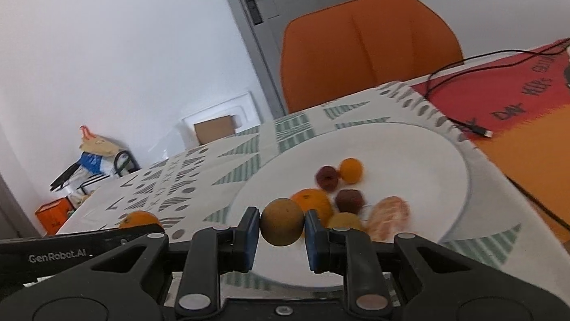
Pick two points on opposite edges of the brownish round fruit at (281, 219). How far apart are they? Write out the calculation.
True span ≈ 2.1 cm
Edges: (280, 246), (283, 198)
Span in pixels = √((283 - 280)² + (246 - 198)²) = 48 px
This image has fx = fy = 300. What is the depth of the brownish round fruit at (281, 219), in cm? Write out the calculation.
Distance = focal length · true span / span in pixels = 300 · 2.1 / 48 = 13.1 cm
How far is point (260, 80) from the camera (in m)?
1.70
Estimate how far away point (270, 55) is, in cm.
164.7
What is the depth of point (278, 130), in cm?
49.1
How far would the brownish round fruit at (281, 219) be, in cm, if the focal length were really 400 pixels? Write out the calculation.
Distance = focal length · true span / span in pixels = 400 · 2.1 / 48 = 17.5 cm
